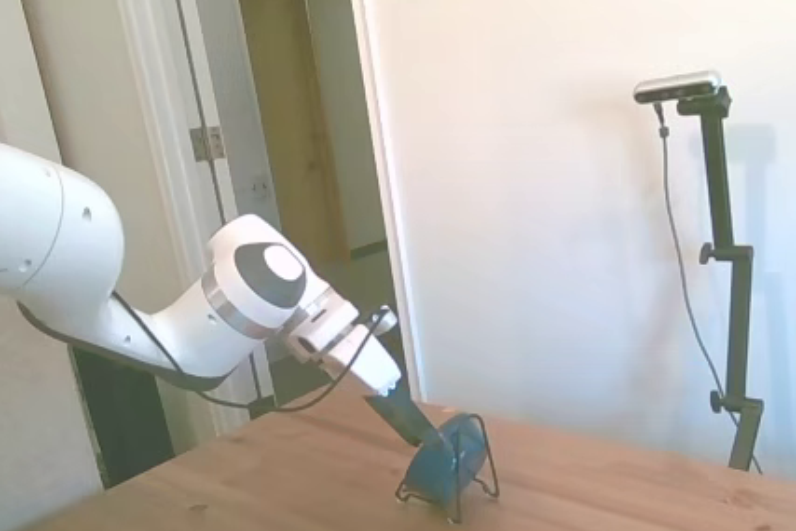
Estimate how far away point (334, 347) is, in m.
0.80
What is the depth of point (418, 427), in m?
0.85
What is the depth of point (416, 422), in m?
0.85
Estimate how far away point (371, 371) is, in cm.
79.2
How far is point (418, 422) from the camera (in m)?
0.85
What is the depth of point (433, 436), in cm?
85.6
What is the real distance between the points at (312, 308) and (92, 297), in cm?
27.5
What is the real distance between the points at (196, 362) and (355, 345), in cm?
16.6
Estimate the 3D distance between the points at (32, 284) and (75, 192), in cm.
7.6
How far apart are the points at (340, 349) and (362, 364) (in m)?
0.03
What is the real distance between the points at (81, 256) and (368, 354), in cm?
32.0
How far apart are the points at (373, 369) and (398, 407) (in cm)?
6.9
